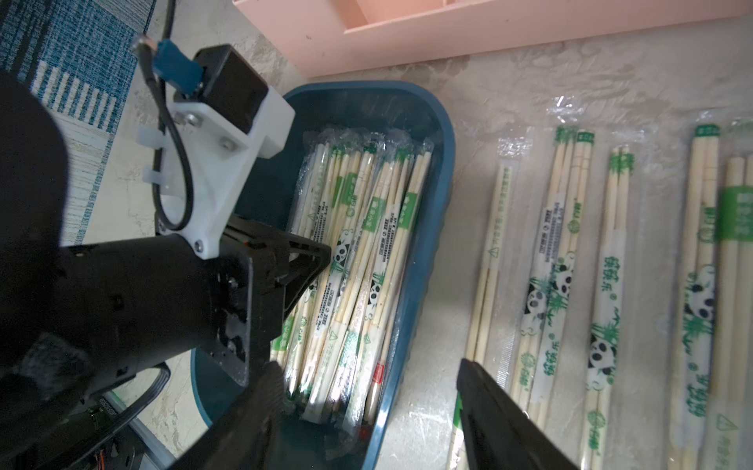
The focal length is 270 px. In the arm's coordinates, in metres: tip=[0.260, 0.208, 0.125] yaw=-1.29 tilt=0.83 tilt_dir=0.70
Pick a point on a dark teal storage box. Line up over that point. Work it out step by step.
Dark teal storage box: pixel (372, 105)
Spot straight below the gripper: (409, 363)
Offset right in the image ≈ -0.023 m
Offset up in the image ≈ 0.159 m
Image right, in the arm's axes = (cos(yaw), sin(yaw)) = (cos(-1.29), sin(-1.29)) = (0.277, -0.961)
Image up, in the arm's axes = (-sin(yaw), cos(yaw)) = (0.961, 0.277)
Move = offset right × image right + offset up × image up = -0.023 × (0.277, -0.961) + 0.159 × (0.961, 0.277) = (0.146, 0.066) m
Target = tip + move = (0.260, 0.208) + (0.146, 0.066) = (0.406, 0.274) m
Length of the move = √(0.146² + 0.066²) = 0.160 m
Lined up before moving (within 0.02 m)? 0.160 ≥ 0.02, so no
